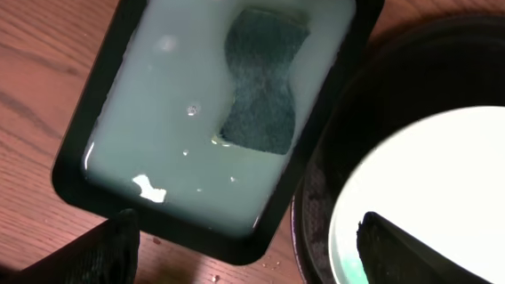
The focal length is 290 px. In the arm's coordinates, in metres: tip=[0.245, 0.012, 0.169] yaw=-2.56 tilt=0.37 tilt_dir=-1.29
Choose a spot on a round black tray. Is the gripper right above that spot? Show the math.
Round black tray: pixel (453, 66)
Spot straight below the gripper: (226, 143)
Gap right in the picture ≈ 0.219 m
Gap up in the picture ≈ 0.074 m
Picture right, in the arm's axes = (cos(yaw), sin(yaw)) = (cos(-2.56), sin(-2.56)) = (-0.836, -0.549)
Picture up, in the arm's axes = (-sin(yaw), cos(yaw)) = (0.549, -0.836)
Move = gap right × picture right + gap up × picture up = 0.219 × (-0.836, -0.549) + 0.074 × (0.549, -0.836) = (-0.142, -0.182) m
Target = tip + move = (0.245, 0.012) + (-0.142, -0.182) = (0.103, -0.170) m
Length of the move = √((-0.142)² + (-0.182)²) = 0.231 m
Lined up (within 0.02 m)? 0.231 ≥ 0.02, so no
